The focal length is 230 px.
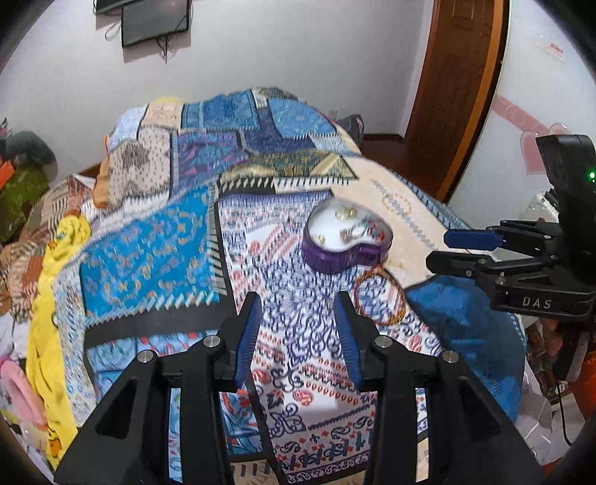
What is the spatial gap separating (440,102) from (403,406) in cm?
216.7

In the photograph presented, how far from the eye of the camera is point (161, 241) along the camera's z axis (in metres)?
0.250

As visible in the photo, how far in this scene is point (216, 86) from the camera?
3.708ft

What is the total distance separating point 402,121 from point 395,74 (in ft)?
1.767

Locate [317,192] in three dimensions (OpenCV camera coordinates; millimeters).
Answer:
(28, -72, 338)

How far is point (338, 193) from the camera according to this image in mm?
346

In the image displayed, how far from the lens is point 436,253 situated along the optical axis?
0.151 metres

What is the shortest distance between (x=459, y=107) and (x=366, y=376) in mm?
2029

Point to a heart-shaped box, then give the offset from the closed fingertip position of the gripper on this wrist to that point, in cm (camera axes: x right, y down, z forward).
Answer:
(346,243), offset (5.1, -3.2, 10.7)

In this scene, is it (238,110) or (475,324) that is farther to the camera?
(238,110)

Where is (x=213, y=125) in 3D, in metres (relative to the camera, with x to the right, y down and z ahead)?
(-0.271, -0.364, 0.625)

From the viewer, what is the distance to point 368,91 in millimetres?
1573

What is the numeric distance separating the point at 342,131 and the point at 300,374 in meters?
0.771

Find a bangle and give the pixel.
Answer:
[378, 299]

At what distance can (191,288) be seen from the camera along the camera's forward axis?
0.207 metres

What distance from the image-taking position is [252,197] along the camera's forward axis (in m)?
0.302

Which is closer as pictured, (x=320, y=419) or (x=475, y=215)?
(x=320, y=419)

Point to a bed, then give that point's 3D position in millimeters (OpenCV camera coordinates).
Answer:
[157, 239], at (-180, -2, 250)

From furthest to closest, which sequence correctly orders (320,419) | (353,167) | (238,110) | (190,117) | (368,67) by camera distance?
1. (368,67)
2. (238,110)
3. (190,117)
4. (353,167)
5. (320,419)

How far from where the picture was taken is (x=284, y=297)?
0.698 ft
